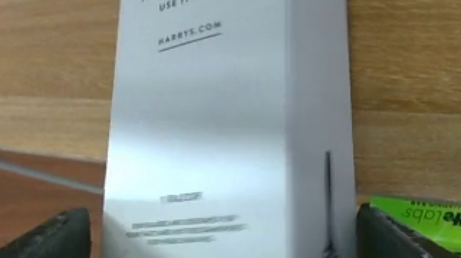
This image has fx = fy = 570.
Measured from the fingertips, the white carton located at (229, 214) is 2.0cm away.
